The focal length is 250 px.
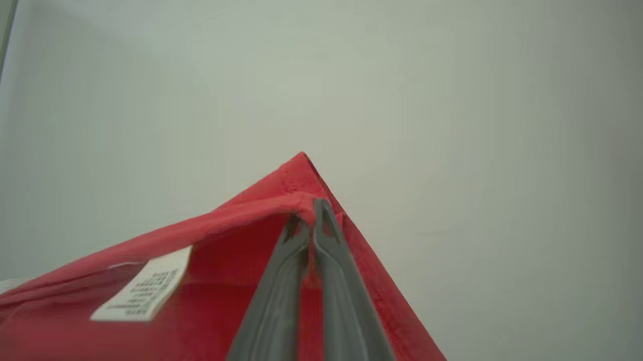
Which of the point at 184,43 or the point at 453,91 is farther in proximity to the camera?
the point at 184,43

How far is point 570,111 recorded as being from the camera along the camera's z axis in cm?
42.8

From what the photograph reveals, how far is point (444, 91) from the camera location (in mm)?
459

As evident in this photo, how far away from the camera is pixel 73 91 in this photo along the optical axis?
49.5cm

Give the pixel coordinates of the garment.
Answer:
[201,260]

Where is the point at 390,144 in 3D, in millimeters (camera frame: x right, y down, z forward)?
(131, -66, 460)

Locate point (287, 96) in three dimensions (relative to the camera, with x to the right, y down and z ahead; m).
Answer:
(-0.066, -0.166, 0.488)

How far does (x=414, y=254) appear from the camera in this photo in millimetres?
440

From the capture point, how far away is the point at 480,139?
17.43 inches

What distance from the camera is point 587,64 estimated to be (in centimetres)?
43.5

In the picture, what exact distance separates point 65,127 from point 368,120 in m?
0.627

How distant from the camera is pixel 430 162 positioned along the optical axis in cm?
45.0

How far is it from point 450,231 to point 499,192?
0.111 metres

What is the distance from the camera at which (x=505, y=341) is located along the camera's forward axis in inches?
15.13

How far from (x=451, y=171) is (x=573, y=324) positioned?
1.000ft

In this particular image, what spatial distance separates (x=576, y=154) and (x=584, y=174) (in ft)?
0.121

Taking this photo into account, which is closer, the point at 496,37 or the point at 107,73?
the point at 496,37

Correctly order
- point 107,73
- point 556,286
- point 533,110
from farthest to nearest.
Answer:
point 107,73, point 533,110, point 556,286
